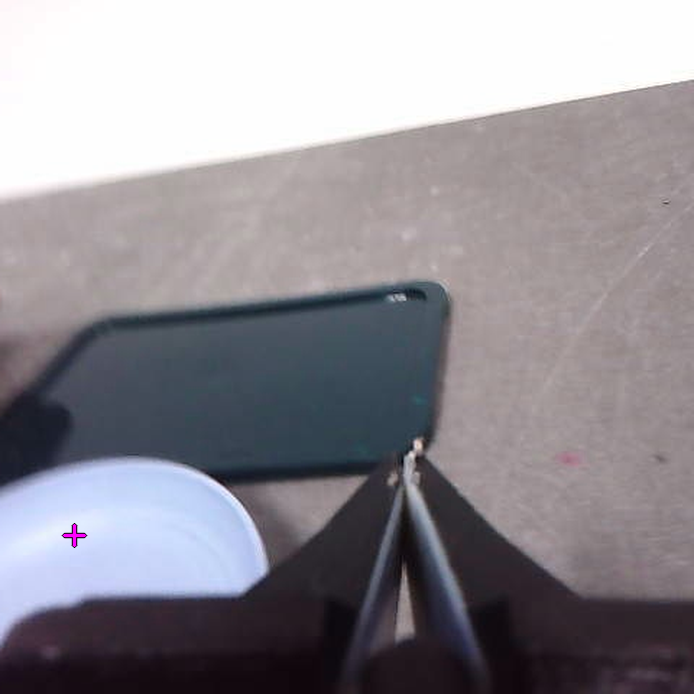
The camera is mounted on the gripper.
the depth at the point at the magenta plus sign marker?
about 306 mm

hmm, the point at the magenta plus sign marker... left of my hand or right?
left

